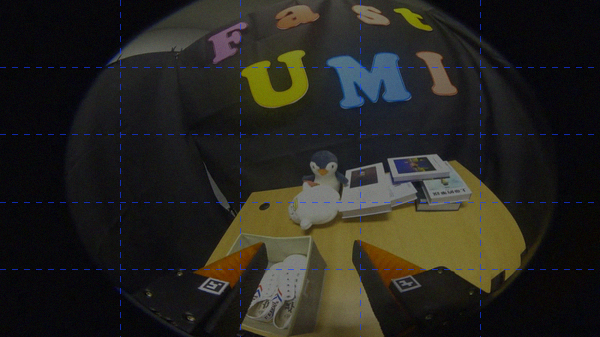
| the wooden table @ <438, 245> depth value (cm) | 29.5 |
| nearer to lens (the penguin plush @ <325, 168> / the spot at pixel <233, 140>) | penguin plush @ <325, 168> |
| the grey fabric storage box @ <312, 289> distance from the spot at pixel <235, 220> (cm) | 61.6 |
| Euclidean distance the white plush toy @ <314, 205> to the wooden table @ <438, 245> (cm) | 41.6 |
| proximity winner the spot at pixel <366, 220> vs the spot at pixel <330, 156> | spot at pixel <366, 220> |
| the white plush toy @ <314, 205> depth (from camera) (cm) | 52.6 |
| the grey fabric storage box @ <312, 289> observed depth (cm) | 25.9 |
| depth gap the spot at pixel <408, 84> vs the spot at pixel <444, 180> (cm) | 13.3 |
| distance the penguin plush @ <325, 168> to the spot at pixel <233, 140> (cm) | 58.7 |
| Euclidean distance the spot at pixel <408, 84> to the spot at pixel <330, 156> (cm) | 57.3 |
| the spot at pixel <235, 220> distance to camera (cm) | 76.4 |
